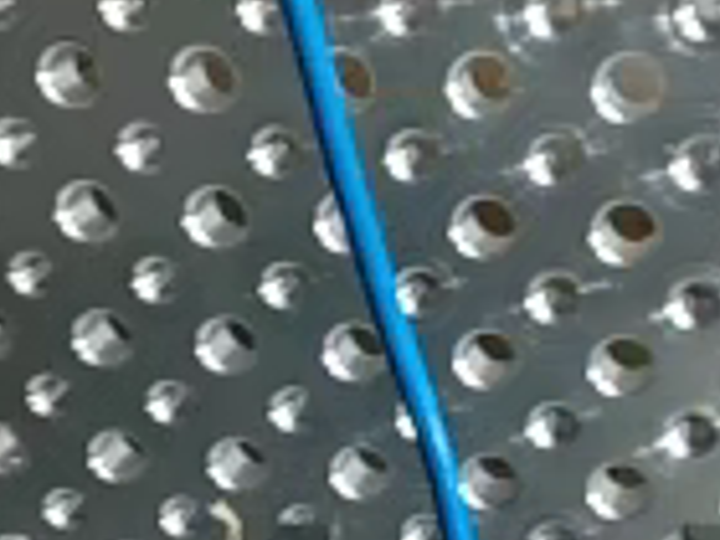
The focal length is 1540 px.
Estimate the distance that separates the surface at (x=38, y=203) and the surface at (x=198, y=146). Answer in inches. 1.1
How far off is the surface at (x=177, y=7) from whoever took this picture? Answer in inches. 8.7
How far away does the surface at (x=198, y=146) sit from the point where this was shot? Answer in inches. 9.0
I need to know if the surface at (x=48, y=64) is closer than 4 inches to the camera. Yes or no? no
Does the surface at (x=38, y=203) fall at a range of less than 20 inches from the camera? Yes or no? yes
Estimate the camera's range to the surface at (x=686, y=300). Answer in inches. 8.5
